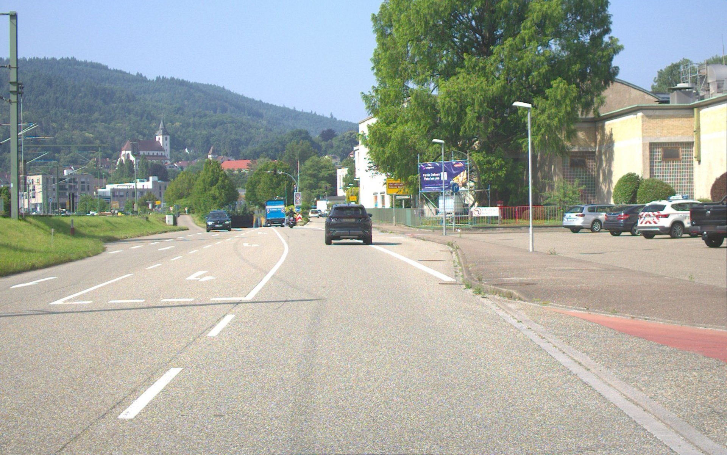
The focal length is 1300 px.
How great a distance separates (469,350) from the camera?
13.9m

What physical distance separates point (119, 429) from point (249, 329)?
7.35 m

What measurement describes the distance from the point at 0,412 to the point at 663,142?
227ft

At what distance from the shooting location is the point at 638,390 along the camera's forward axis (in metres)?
10.9

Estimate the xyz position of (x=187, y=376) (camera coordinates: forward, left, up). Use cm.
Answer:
(1179, 158, -138)

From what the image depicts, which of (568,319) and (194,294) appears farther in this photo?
(194,294)

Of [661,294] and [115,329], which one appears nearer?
[115,329]

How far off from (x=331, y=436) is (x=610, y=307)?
1075 centimetres

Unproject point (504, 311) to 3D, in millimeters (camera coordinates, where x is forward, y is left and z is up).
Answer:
(19149, -2116, -1289)

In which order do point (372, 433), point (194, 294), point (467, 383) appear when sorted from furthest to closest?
point (194, 294) > point (467, 383) > point (372, 433)

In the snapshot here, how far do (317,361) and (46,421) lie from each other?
12.9ft

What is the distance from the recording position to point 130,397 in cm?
1047

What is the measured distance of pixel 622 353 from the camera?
13.4 m

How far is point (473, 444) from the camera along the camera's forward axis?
853 centimetres

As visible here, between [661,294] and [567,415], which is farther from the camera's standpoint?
[661,294]

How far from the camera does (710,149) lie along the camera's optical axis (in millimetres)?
74584

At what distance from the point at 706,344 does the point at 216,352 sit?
17.4ft

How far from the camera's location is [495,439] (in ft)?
28.1

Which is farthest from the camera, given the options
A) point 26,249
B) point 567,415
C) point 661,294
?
point 26,249

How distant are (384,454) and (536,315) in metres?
10.5

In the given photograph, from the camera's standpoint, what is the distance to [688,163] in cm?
7582

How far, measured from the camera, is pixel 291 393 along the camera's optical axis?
1073 centimetres

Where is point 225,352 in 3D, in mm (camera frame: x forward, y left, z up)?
(13766, 1439, -1358)
